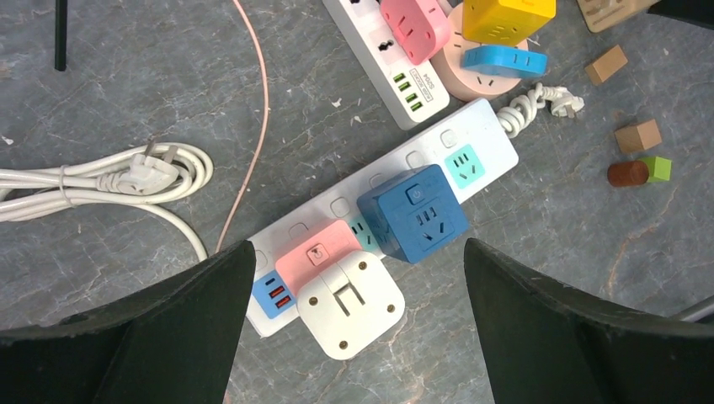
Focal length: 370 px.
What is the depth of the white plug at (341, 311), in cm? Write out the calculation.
Actual size: about 6.4 cm
Edge pixels: (312, 332), (391, 277)
Size in the image = sqrt((391 - 312)^2 + (332 - 277)^2) = 96 px
Depth = focal length * actual size / size in the image = 370 * 6.4 / 96 = 24.7 cm
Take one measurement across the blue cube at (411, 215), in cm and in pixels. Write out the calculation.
Actual size: about 7.3 cm
Edge pixels: (375, 236), (453, 193)
Size in the image = sqrt((453 - 375)^2 + (236 - 193)^2) = 89 px
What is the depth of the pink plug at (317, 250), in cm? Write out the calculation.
Actual size: about 5.8 cm
Edge pixels: (281, 277), (349, 228)
Size in the image = sqrt((349 - 281)^2 + (277 - 228)^2) = 84 px
Depth = focal length * actual size / size in the image = 370 * 5.8 / 84 = 25.5 cm
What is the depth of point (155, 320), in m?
0.08
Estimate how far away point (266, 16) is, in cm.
34.1
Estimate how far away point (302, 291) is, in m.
0.24
